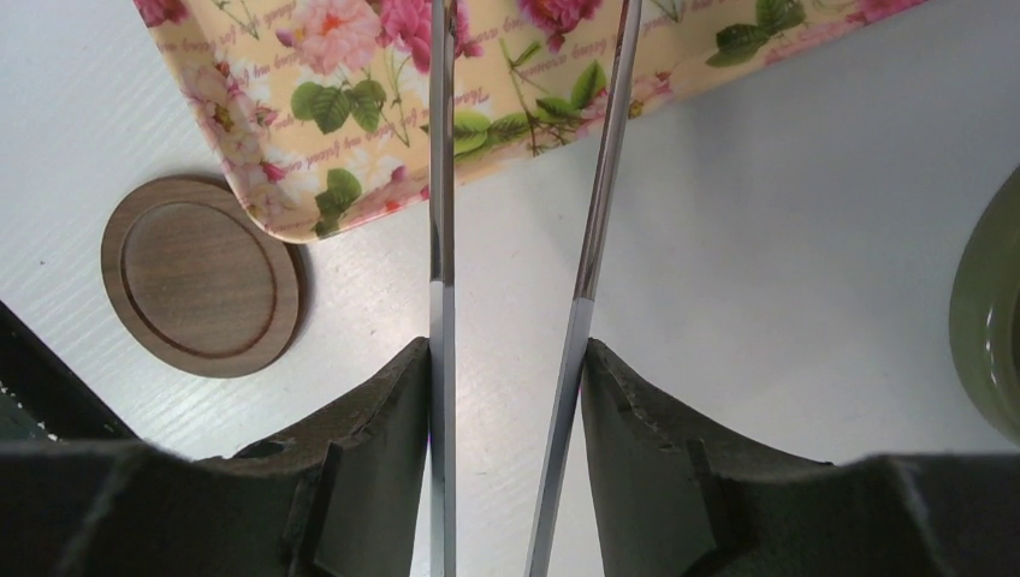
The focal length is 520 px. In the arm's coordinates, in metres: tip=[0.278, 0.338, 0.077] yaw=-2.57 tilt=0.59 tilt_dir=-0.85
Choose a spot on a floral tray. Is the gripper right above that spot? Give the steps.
Floral tray: at (302, 71)
Where the gripper would land: (525, 280)
Error right in the picture ≈ -0.083 m
Error up in the picture ≈ 0.081 m
Picture right, in the arm's axes = (cos(yaw), sin(yaw)) = (cos(-2.57), sin(-2.57)) = (-0.841, -0.541)
Picture up, in the arm's axes = (-sin(yaw), cos(yaw)) = (0.541, -0.841)
Move = error right × picture right + error up × picture up = -0.083 × (-0.841, -0.541) + 0.081 × (0.541, -0.841) = (0.114, -0.023) m
Target = tip + move = (0.278, 0.338) + (0.114, -0.023) = (0.392, 0.315) m
Distance to move = √(0.114² + (-0.023)²) = 0.116 m
Lined up (within 0.02 m)? 0.116 ≥ 0.02, so no
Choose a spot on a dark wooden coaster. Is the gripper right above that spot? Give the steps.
Dark wooden coaster: at (200, 275)
Where the gripper would land: (525, 280)
Error right in the picture ≈ -0.138 m
Error up in the picture ≈ 0.001 m
Picture right, in the arm's axes = (cos(yaw), sin(yaw)) = (cos(-2.57), sin(-2.57)) = (-0.841, -0.541)
Picture up, in the arm's axes = (-sin(yaw), cos(yaw)) = (0.541, -0.841)
Move = error right × picture right + error up × picture up = -0.138 × (-0.841, -0.541) + 0.001 × (0.541, -0.841) = (0.117, 0.074) m
Target = tip + move = (0.278, 0.338) + (0.117, 0.074) = (0.395, 0.412) m
Distance to move = √(0.117² + 0.074²) = 0.138 m
Lined up (within 0.02 m)? 0.138 ≥ 0.02, so no
